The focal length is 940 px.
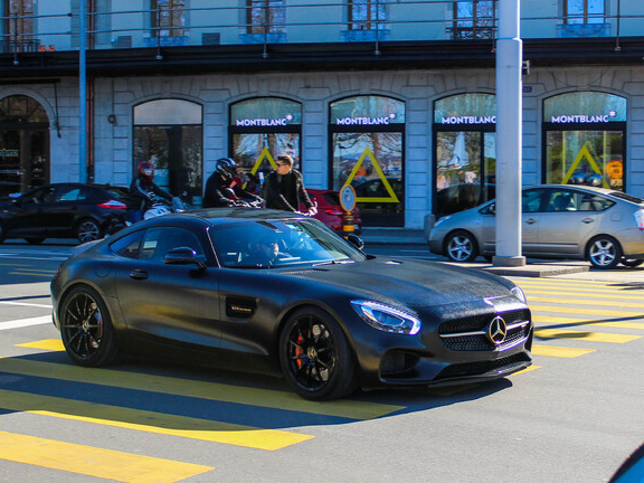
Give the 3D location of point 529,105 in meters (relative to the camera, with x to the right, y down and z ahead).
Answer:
(6.02, -3.94, 27.41)

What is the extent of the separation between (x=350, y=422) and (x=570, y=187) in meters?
12.0

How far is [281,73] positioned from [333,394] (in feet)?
77.5

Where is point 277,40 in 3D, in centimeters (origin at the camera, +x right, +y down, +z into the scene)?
(-135, -615, 2888)

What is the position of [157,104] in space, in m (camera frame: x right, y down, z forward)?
(-5.29, -4.39, 30.19)

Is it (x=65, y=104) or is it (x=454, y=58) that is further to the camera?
(x=65, y=104)

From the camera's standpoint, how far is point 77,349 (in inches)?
302

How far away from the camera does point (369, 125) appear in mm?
28450

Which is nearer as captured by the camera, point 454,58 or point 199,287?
point 199,287

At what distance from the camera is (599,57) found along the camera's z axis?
25.5 metres

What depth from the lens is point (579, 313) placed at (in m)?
10.3

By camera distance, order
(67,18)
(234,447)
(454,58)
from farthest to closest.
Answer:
1. (67,18)
2. (454,58)
3. (234,447)

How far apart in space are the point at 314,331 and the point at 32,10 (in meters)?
28.1

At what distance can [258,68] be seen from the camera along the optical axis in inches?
1120

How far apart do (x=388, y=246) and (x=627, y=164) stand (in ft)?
26.2

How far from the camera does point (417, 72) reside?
91.8ft

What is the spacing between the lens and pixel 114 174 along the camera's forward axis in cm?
3048

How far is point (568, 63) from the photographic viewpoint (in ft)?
86.7

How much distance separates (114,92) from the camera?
3048 cm

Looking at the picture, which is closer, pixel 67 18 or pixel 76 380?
pixel 76 380

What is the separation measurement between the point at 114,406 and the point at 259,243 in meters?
1.67

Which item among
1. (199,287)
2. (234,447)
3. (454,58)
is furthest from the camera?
(454,58)

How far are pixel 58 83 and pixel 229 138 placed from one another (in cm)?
624
